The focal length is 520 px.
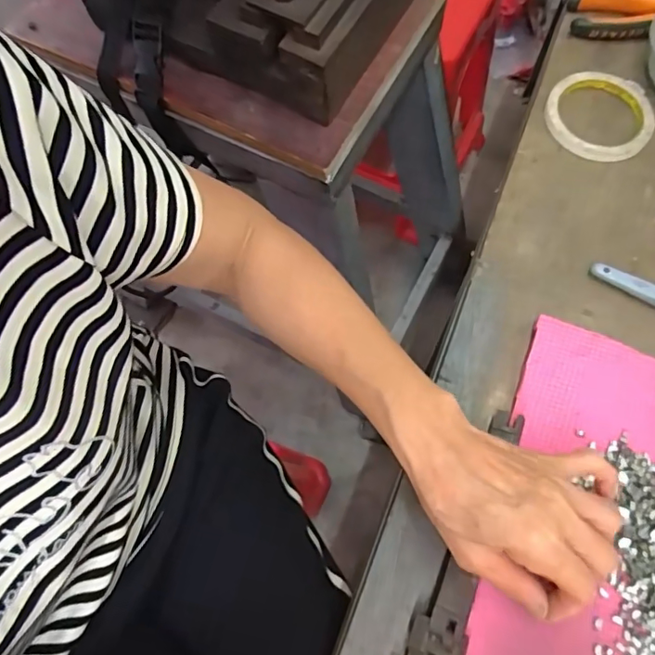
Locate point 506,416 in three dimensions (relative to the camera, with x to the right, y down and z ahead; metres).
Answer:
(0.129, 0.064, 0.367)

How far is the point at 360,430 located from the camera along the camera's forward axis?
1.069 meters

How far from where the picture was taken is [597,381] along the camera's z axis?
37.0 cm

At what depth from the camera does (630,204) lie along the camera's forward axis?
43.3 centimetres

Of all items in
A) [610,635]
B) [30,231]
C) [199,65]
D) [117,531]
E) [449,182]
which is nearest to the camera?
[30,231]

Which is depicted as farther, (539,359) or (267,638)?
(267,638)

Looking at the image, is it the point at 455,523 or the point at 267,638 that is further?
the point at 267,638

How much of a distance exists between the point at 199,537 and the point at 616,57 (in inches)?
24.40

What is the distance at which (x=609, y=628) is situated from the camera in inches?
12.44

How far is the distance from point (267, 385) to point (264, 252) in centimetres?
81.4

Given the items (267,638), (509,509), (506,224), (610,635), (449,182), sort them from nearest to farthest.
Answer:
1. (509,509)
2. (610,635)
3. (506,224)
4. (267,638)
5. (449,182)

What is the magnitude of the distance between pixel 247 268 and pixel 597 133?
0.353 meters

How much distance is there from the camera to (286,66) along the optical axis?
48.5cm

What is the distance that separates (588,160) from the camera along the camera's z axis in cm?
45.3

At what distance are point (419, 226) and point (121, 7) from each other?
67.5 centimetres

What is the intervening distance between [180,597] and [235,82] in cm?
50.7

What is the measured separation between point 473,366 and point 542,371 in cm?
5.0

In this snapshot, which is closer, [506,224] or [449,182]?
[506,224]

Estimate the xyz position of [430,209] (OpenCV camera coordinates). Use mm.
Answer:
(202, -229, 988)

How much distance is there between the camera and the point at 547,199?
441 mm

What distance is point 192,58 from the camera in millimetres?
538

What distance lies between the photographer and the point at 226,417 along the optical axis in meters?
0.540

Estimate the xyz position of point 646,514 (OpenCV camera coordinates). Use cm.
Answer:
(20.7, 12.1, 32.6)
